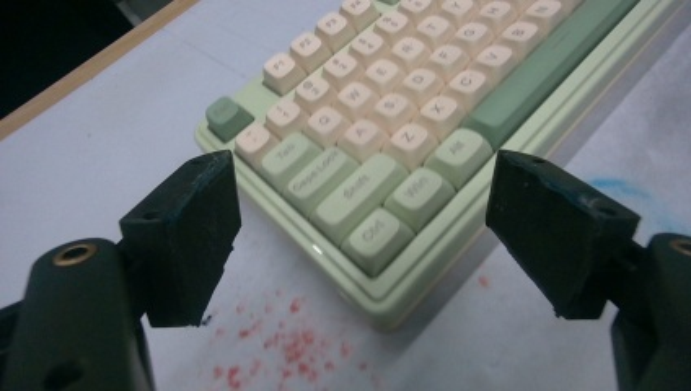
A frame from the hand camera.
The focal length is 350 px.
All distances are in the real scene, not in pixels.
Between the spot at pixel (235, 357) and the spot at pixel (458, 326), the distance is 9 centimeters.
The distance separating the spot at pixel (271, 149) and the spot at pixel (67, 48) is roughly 158 centimeters.
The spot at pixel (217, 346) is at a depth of 15 centimeters.
